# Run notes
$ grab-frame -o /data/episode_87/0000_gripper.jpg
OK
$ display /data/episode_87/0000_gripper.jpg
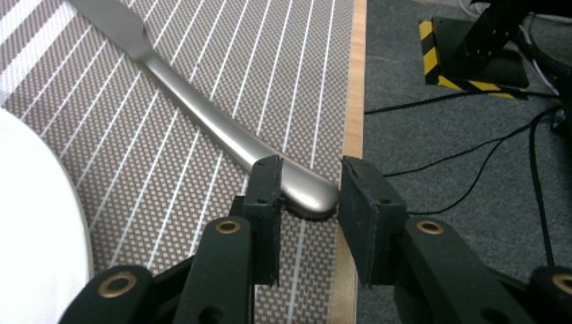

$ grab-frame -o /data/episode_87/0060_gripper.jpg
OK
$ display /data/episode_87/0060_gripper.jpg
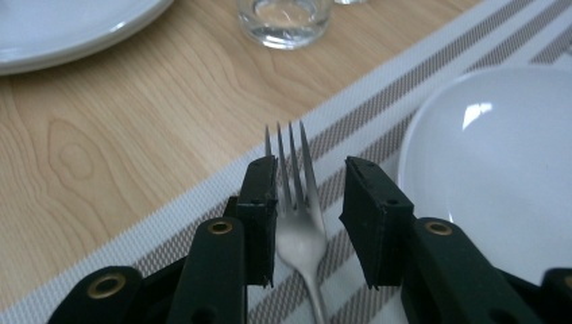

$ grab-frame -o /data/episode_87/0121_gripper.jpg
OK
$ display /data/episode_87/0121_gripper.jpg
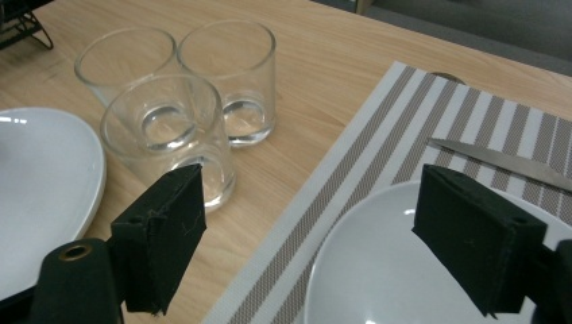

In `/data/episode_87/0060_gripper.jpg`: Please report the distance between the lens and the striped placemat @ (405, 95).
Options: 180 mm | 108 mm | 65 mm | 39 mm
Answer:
180 mm
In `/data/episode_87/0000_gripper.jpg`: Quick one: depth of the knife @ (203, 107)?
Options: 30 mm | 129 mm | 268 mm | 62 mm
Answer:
129 mm
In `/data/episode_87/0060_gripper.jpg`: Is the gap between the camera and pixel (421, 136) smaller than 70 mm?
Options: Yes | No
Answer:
No
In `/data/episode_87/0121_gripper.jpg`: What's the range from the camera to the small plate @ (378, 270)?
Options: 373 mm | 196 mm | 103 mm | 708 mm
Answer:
196 mm
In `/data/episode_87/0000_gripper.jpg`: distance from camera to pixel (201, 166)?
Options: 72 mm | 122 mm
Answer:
122 mm
